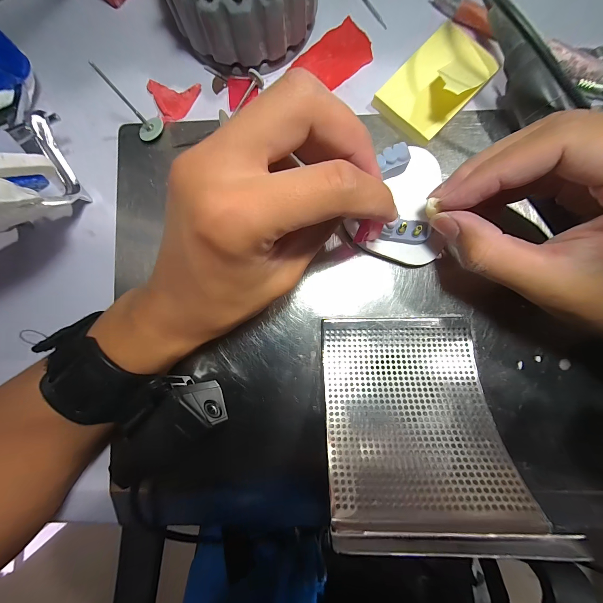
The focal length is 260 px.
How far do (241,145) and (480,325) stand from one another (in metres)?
0.185

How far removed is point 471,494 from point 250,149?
0.186 metres

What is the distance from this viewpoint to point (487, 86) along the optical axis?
0.194m

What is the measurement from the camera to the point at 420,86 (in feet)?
0.609

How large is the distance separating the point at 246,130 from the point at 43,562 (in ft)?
6.770

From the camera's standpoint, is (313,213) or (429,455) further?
(429,455)

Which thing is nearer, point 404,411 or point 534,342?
point 404,411

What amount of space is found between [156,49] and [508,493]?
36.6 cm

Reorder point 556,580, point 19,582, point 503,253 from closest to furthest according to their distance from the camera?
point 503,253, point 556,580, point 19,582

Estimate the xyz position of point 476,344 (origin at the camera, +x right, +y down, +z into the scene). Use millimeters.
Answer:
(121, 30, 182)

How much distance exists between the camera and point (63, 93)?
201 mm

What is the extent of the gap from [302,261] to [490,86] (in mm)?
202

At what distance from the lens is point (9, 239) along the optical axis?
20.0 cm

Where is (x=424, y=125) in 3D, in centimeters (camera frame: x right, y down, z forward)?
(8.6, -12.2, 18.3)

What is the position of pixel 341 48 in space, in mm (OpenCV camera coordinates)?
(30, -190, 198)

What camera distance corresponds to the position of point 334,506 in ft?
0.421

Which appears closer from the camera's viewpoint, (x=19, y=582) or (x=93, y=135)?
(x=93, y=135)

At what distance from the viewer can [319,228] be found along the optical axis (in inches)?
5.33

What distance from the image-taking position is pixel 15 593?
114.0cm

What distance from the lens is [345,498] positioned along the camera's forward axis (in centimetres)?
13.1

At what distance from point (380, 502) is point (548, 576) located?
1.370 feet

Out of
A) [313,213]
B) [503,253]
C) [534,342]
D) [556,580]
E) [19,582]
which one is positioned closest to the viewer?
[313,213]

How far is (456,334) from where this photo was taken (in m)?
0.176
